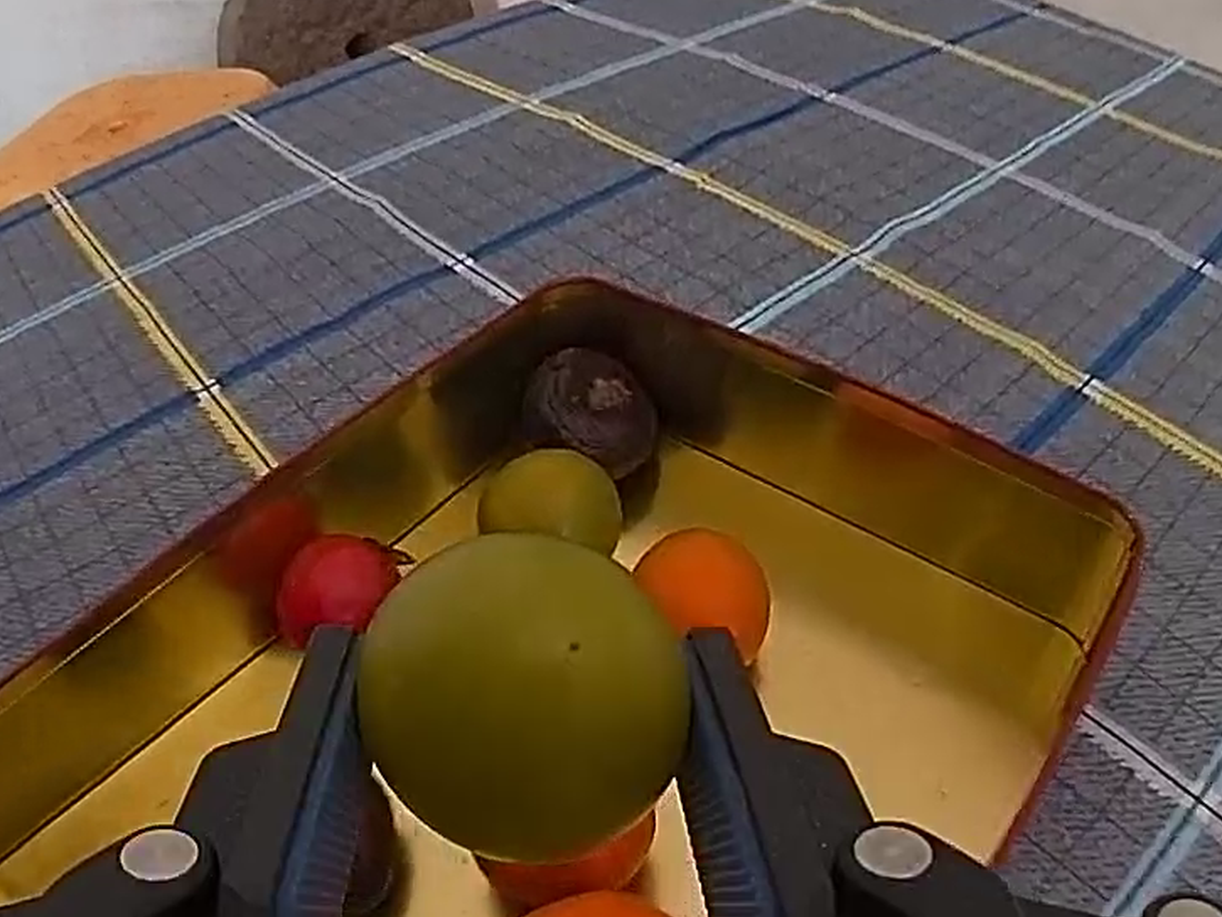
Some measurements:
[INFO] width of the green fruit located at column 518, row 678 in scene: 3.4cm
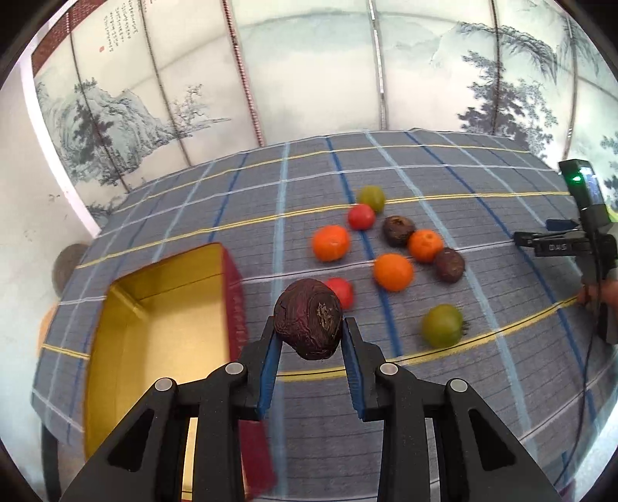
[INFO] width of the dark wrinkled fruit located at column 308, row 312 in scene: 3.6cm
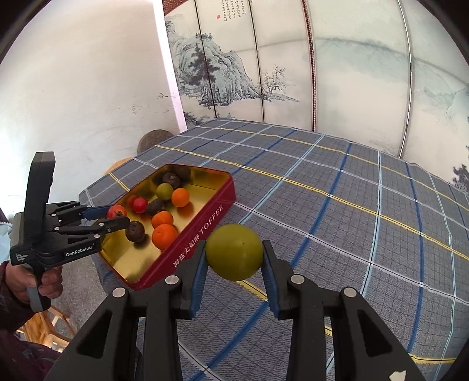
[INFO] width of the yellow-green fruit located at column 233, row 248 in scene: 3.5cm
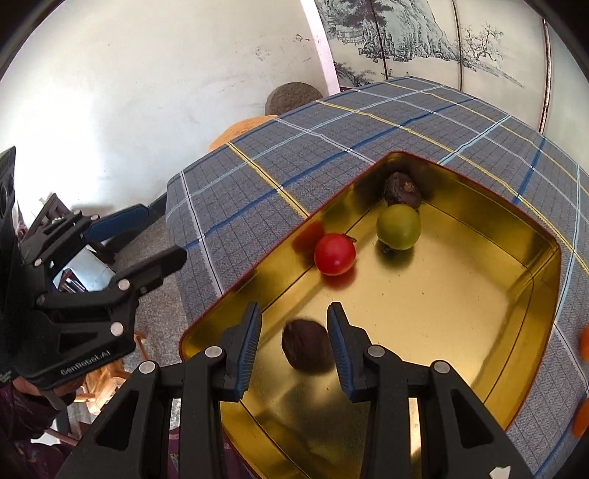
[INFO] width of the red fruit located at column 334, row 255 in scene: 3.1cm
